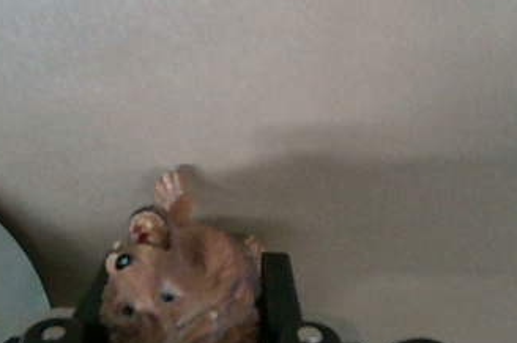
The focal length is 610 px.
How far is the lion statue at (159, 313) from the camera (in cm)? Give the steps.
True size ≈ 3.3 cm
Edges: (99, 315), (259, 310)
Apparent size = √((259 − 99)² + (315 − 310)²) = 160 px
Distance from the camera = focal length × true size ÷ apparent size = 610 × 3.3 ÷ 160 = 12.6 cm
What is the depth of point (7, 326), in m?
0.179
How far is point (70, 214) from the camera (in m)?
0.189
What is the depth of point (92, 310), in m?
0.129
